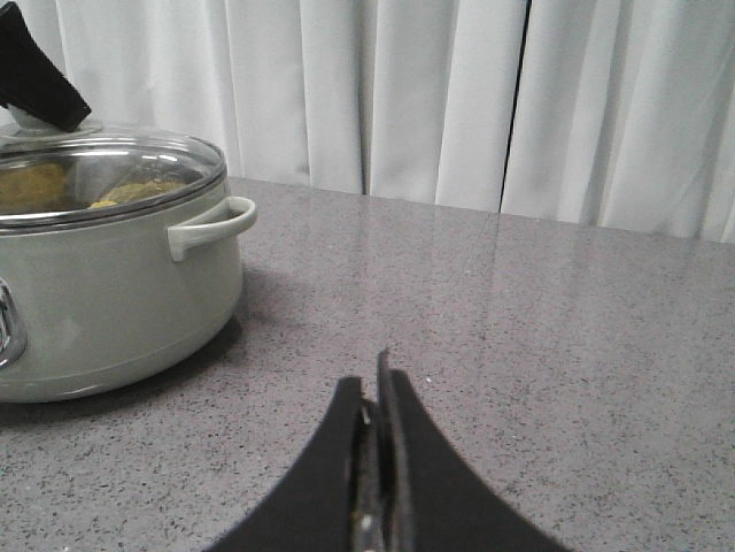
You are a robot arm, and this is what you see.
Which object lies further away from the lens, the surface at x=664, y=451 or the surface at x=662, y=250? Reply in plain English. The surface at x=662, y=250 is further.
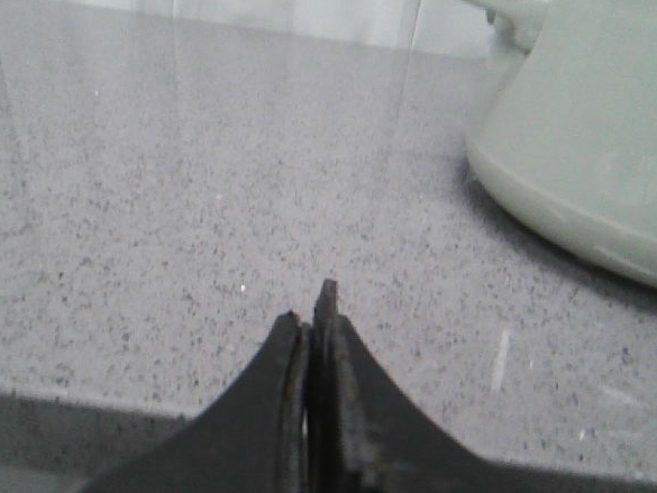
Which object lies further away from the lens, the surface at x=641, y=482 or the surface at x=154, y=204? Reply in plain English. The surface at x=154, y=204 is further.
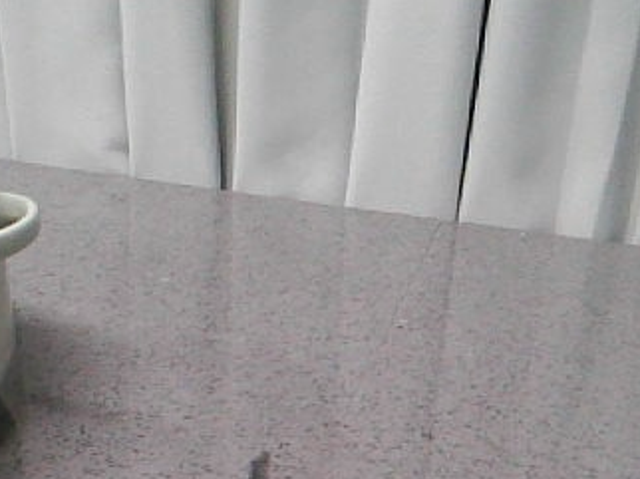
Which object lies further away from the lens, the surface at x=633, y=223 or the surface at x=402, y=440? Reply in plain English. The surface at x=633, y=223 is further.
